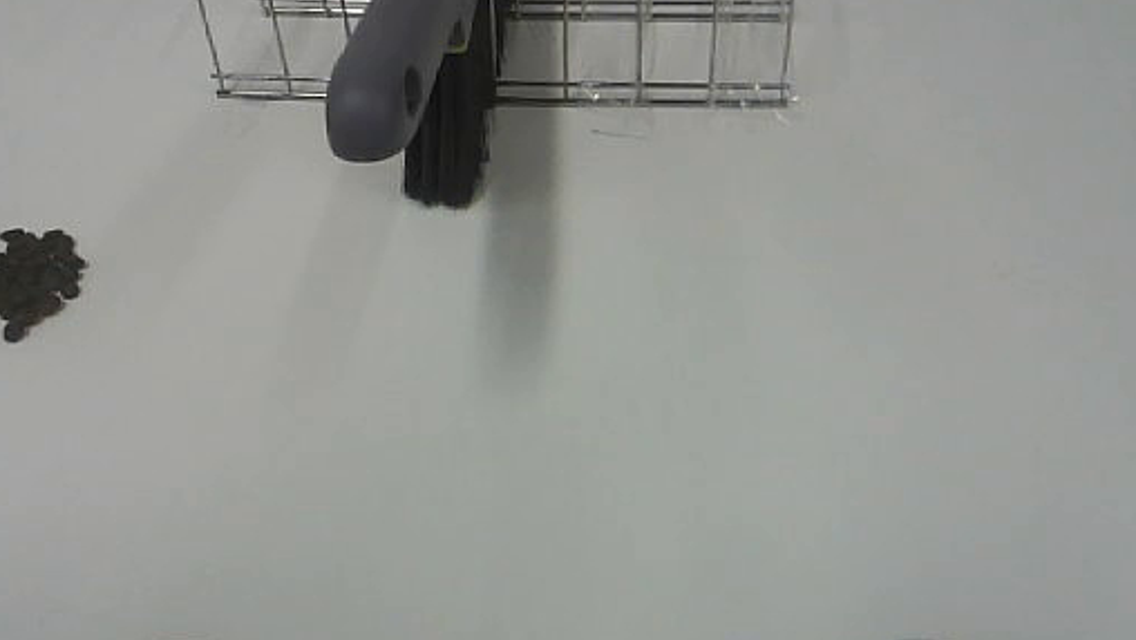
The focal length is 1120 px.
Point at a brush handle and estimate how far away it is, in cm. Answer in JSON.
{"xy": [423, 5], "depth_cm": 35.5}
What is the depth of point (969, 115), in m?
0.556
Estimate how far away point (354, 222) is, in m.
0.524
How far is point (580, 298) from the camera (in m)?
0.487
